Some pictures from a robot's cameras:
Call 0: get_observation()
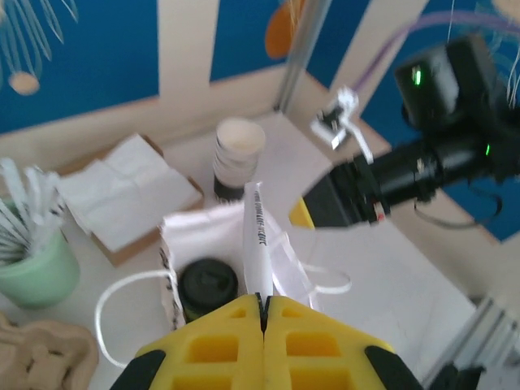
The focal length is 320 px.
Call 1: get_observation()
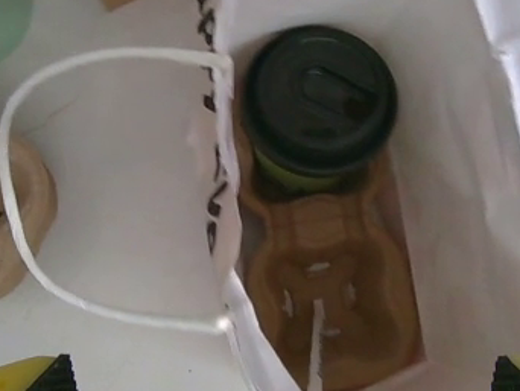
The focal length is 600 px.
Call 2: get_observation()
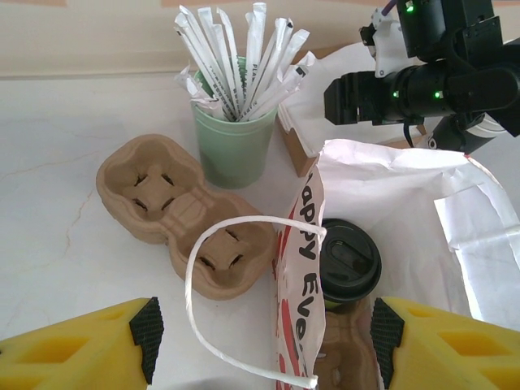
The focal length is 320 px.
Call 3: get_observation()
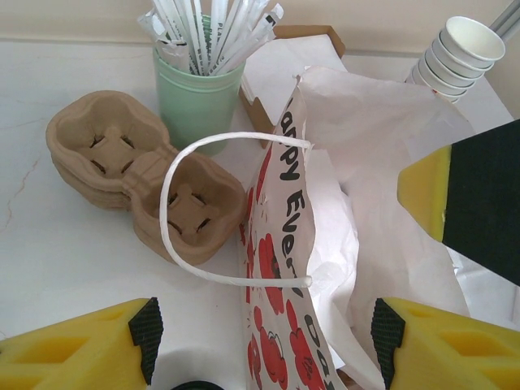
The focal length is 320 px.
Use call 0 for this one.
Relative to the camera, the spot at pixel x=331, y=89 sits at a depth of 838 millimeters.
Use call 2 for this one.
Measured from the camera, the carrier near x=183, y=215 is 350 millimeters away.
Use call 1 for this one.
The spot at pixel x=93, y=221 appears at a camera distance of 429 millimeters.
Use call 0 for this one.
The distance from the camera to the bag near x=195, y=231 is 410 millimeters.
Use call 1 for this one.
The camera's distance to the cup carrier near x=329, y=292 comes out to 423 millimeters.
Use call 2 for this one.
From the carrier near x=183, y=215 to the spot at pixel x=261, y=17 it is 239 millimeters.
